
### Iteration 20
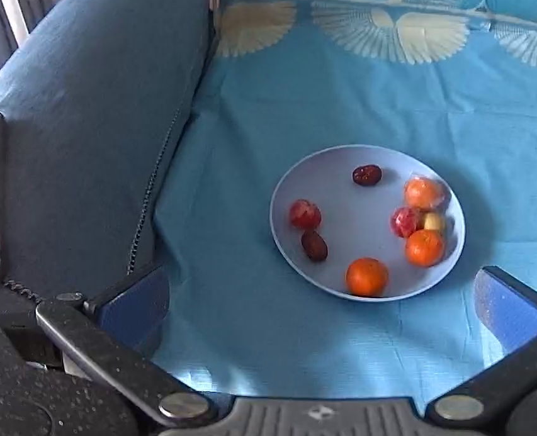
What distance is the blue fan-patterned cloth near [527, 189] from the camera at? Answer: It's 49.6cm away.
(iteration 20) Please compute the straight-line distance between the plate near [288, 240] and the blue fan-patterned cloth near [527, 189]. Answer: About 29.3cm apart.

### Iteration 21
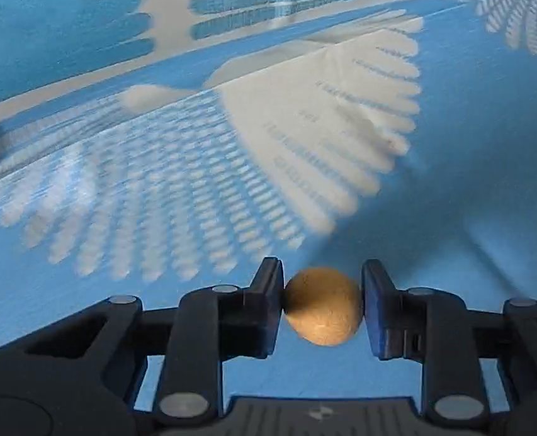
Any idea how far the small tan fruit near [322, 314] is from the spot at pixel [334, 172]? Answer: Just about 8.9cm.
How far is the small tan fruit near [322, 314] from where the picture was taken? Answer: The depth is 13.7cm.

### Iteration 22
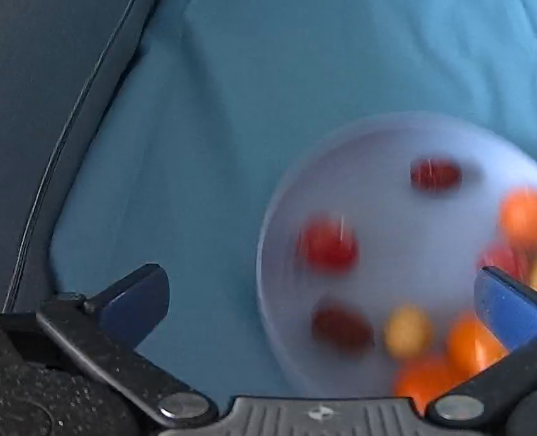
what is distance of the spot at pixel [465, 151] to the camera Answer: About 27.4cm.
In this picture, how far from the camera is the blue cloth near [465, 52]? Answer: Roughly 34.2cm from the viewpoint.
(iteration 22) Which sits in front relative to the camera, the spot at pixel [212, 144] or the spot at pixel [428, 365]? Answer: The spot at pixel [428, 365] is nearer.
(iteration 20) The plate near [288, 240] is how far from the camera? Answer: Its depth is about 45.3cm.
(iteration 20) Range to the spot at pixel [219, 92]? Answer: 62.4cm or so.
